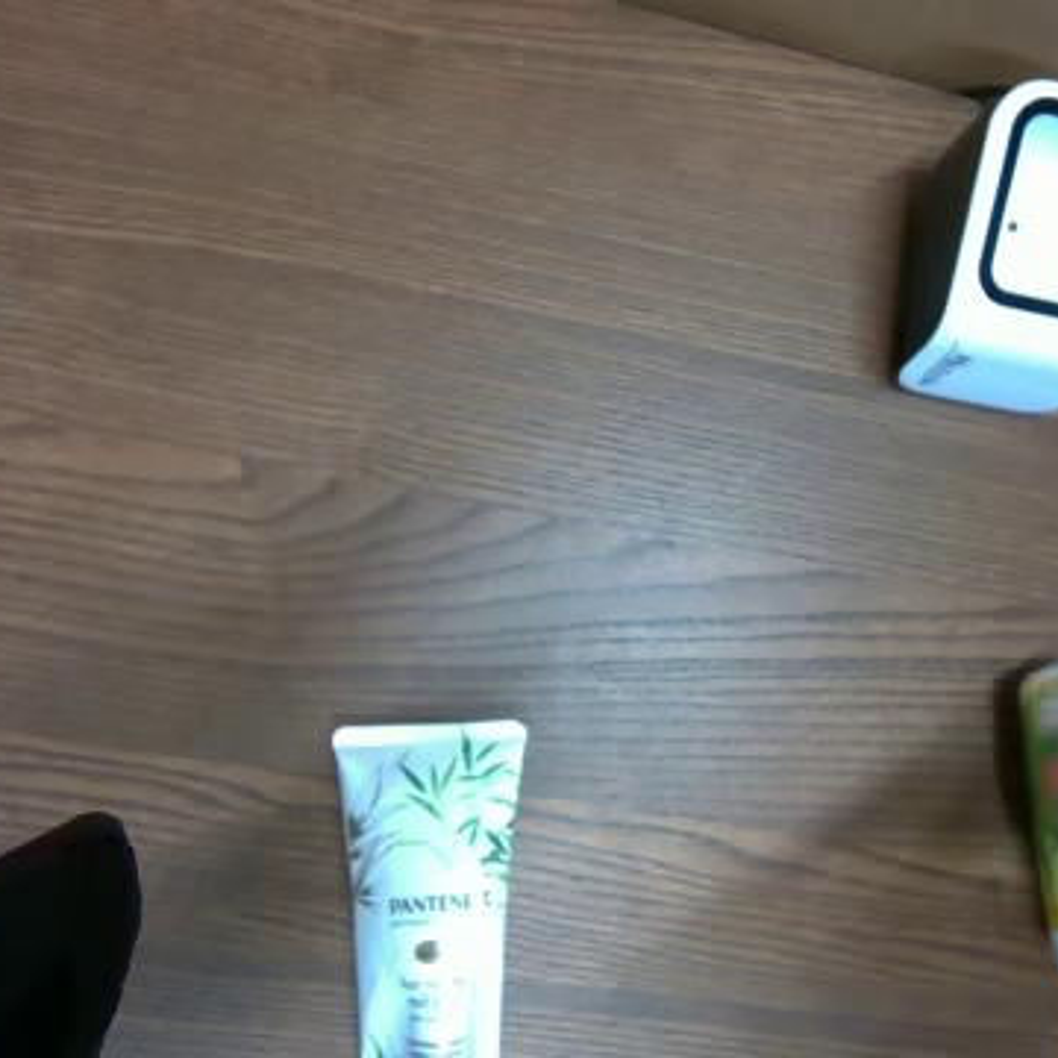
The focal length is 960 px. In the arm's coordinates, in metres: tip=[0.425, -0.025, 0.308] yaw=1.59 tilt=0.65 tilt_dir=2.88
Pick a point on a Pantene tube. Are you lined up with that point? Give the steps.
Pantene tube: at (430, 880)
Going straight down, the gripper lands at: (464, 729)
Offset right in the picture ≈ -0.012 m
Offset up in the picture ≈ -0.057 m
Picture right, in the arm's axes = (cos(yaw), sin(yaw)) = (cos(1.59), sin(1.59)) = (-0.019, 1.000)
Picture up, in the arm's axes = (-sin(yaw), cos(yaw)) = (-1.000, -0.019)
Move = offset right · picture right + offset up · picture up = -0.012 · (-0.019, 1.000) + (-0.057) · (-1.000, -0.019) = (0.057, -0.011) m
Goal = tip + move = (0.425, -0.025) + (0.057, -0.011) = (0.482, -0.036) m
Length of the move = √(0.057² + (-0.011)²) = 0.058 m
Lined up (within 0.02 m)? 0.058 ≥ 0.02, so no
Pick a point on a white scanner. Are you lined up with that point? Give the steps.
White scanner: at (1044, 248)
Going straight down, the gripper lands at: (464, 729)
Offset right in the picture ≈ 0.228 m
Offset up in the picture ≈ 0.202 m
Picture right, in the arm's axes = (cos(yaw), sin(yaw)) = (cos(1.59), sin(1.59)) = (-0.019, 1.000)
Picture up, in the arm's axes = (-sin(yaw), cos(yaw)) = (-1.000, -0.019)
Move = offset right · picture right + offset up · picture up = 0.228 · (-0.019, 1.000) + 0.202 · (-1.000, -0.019) = (-0.206, 0.224) m
Goal = tip + move = (0.425, -0.025) + (-0.206, 0.224) = (0.219, 0.199) m
Length of the move = √((-0.206)² + 0.224²) = 0.304 m
Lined up (within 0.02 m)? 0.304 ≥ 0.02, so no
